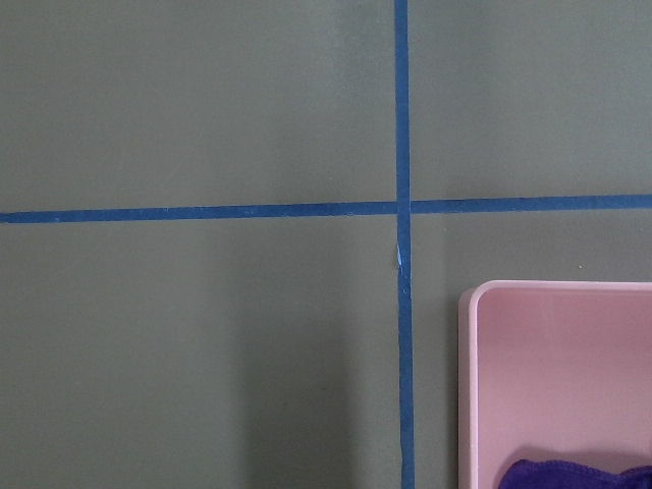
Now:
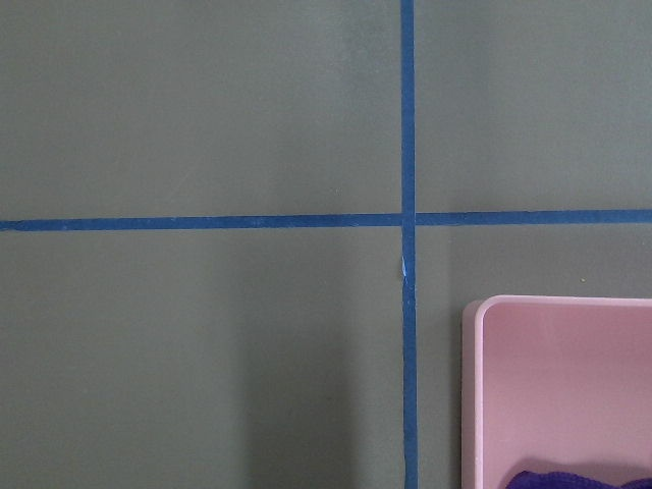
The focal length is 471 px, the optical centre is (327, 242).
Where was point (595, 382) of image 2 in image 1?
[593, 370]
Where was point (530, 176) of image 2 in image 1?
[526, 162]
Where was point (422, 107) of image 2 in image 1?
[416, 93]
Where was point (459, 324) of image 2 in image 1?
[456, 312]
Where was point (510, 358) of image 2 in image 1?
[507, 346]
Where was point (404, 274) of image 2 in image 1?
[400, 263]
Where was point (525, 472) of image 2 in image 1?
[522, 460]
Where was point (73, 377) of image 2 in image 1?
[67, 370]
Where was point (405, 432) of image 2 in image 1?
[402, 422]
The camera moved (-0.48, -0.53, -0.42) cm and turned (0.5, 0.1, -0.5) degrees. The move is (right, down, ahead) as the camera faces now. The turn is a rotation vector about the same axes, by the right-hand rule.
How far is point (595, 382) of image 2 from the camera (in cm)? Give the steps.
Same point in image 1: (593, 370)
Lens distortion: small
With the camera's turn undone = (593, 370) rotated by (-0.5, -0.1, 0.5) degrees = (591, 377)
Disparity in y = 377 - 382 = -5 px, too small to triangulate
Depth by eye ≈ 34.5 cm
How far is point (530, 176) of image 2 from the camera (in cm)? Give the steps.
Same point in image 1: (526, 162)
Lens distortion: small
With the camera's turn undone = (526, 162) rotated by (-0.5, -0.1, 0.5) degrees = (525, 168)
Disparity in y = 168 - 176 = -8 px, too small to triangulate
Depth by eye ≈ 35.9 cm
